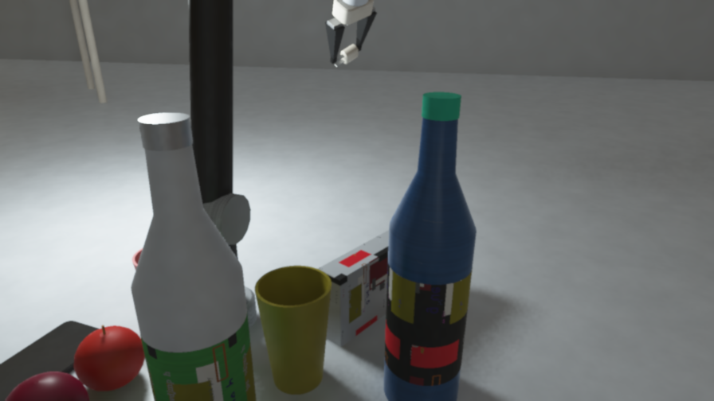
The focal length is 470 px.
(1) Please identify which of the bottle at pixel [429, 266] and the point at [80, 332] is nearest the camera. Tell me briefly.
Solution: The bottle at pixel [429, 266] is closest.
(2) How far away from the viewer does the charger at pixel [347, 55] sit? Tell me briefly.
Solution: 82.9 centimetres from the camera.
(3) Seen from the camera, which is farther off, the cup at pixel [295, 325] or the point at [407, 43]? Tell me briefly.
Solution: The point at [407, 43], by depth.
